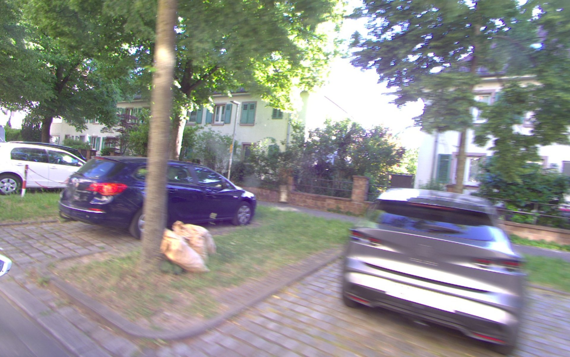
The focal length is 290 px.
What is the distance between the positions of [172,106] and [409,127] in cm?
451

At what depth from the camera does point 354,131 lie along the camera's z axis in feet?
52.8

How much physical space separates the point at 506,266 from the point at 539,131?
660cm

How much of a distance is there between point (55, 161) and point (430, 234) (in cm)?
1126

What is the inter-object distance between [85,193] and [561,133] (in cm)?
997

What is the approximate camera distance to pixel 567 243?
8.61 m

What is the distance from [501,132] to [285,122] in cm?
1234

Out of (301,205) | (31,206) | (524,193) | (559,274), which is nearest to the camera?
(559,274)

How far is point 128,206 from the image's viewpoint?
16.7 feet

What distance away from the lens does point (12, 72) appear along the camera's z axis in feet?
35.9

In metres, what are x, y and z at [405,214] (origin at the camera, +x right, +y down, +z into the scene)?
(1.27, 0.29, 3.13)

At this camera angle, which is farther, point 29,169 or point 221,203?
point 29,169

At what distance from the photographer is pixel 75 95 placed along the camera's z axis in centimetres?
1828

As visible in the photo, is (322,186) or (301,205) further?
(322,186)

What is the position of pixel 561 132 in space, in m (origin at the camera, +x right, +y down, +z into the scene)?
(6.30, -1.19, 6.70)

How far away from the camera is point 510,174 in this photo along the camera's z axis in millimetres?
7930

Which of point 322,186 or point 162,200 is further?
point 322,186

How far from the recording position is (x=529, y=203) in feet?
30.4

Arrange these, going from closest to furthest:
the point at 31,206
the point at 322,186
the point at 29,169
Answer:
1. the point at 31,206
2. the point at 29,169
3. the point at 322,186

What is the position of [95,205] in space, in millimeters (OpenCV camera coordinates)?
(-3133, 298, 4801)

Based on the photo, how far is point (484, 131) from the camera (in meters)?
7.78

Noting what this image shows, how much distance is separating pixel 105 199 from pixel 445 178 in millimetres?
13745

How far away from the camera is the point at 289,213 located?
32.8ft
